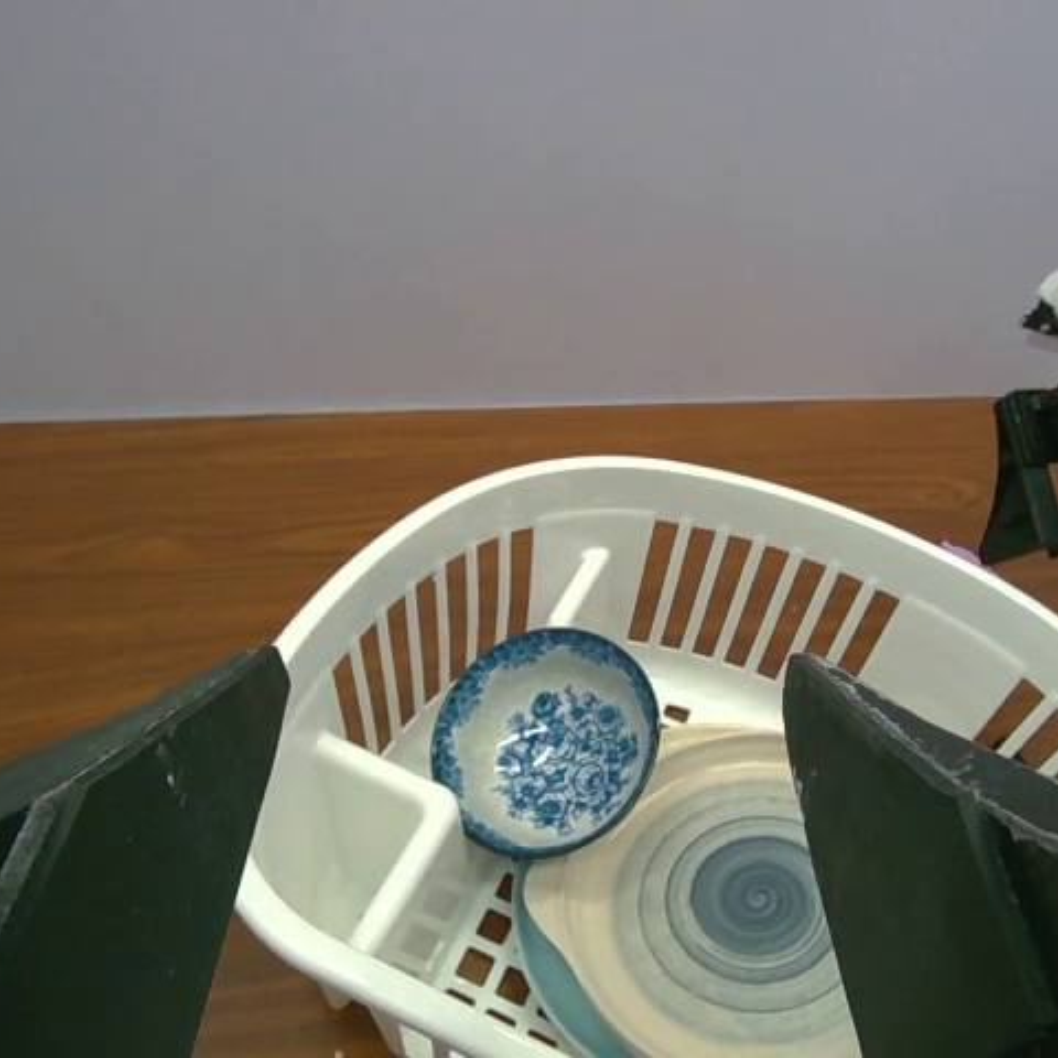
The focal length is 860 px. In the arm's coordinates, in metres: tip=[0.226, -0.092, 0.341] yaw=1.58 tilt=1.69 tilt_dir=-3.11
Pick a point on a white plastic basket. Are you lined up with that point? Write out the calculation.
White plastic basket: pixel (713, 571)
Going straight down, the gripper lands at: (481, 1031)
Gap right in the image ≈ 0.119 m
Gap up in the image ≈ 0.277 m
Image right, in the arm's axes = (cos(yaw), sin(yaw)) = (cos(1.58), sin(1.58)) = (-0.009, 1.000)
Image up, in the arm's axes = (-sin(yaw), cos(yaw)) = (-1.000, -0.009)
Move = gap right × image right + gap up × image up = 0.119 × (-0.009, 1.000) + 0.277 × (-1.000, -0.009) = (-0.278, 0.117) m
Goal = tip + move = (0.226, -0.092) + (-0.278, 0.117) = (-0.052, 0.025) m
Length of the move = √((-0.278)² + 0.117²) = 0.302 m
Lined up (within 0.02 m)? 0.302 ≥ 0.02, so no
